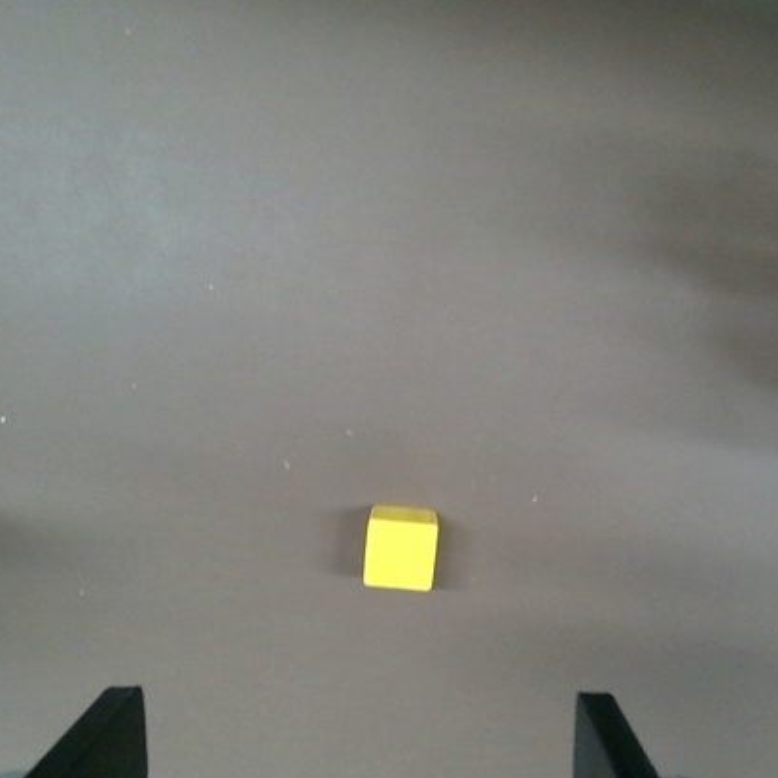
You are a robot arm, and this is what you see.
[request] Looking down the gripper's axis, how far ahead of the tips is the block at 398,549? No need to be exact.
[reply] 36 cm ahead.
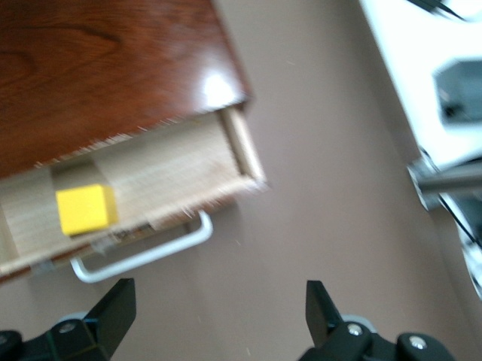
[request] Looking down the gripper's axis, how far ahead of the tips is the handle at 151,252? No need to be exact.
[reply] 33 cm ahead.
